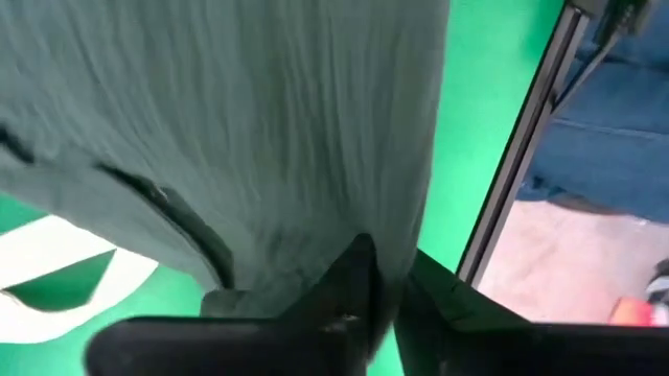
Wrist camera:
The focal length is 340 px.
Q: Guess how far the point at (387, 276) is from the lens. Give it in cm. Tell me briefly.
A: Along the camera's viewing axis, the point at (387, 276) is 8.7 cm out.
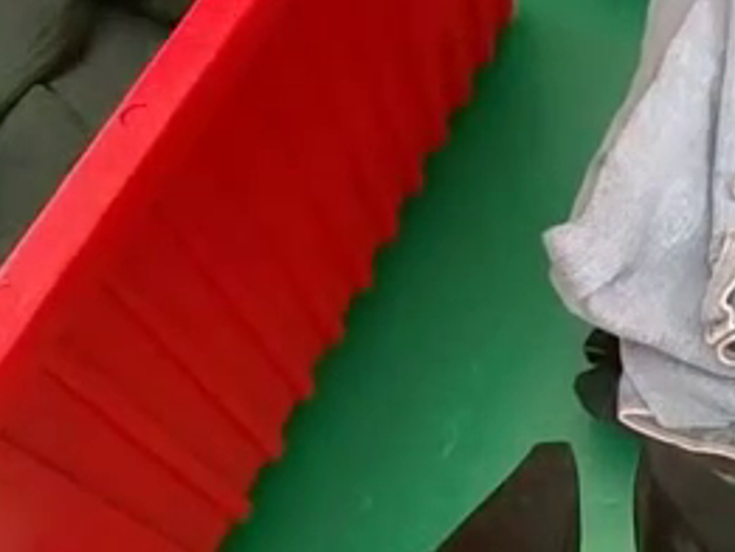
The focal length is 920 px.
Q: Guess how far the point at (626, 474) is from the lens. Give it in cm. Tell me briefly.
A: Along the camera's viewing axis, the point at (626, 474) is 39.2 cm out.
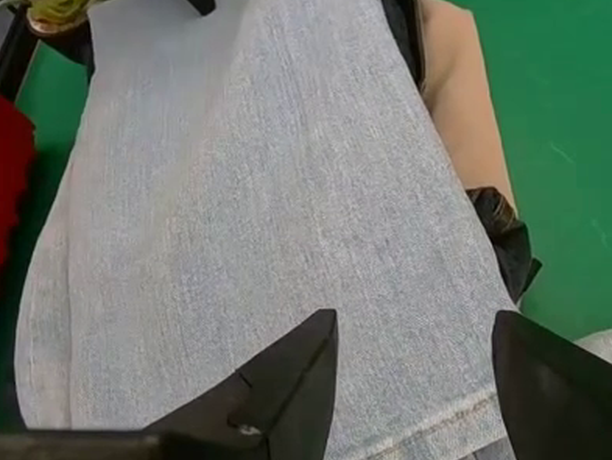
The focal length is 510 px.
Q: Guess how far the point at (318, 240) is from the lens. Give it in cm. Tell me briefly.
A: Along the camera's viewing axis, the point at (318, 240) is 22.4 cm out.
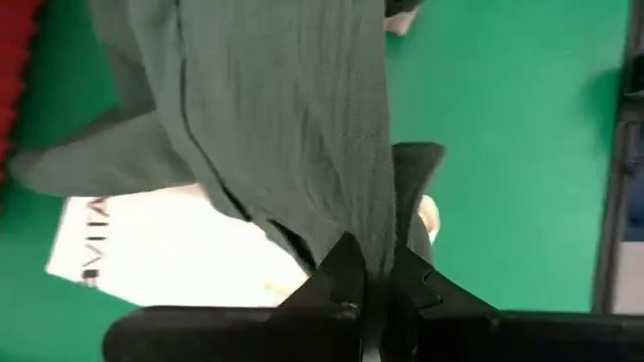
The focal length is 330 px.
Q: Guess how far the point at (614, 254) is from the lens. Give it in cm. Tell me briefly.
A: Along the camera's viewing axis, the point at (614, 254) is 32.4 cm out.
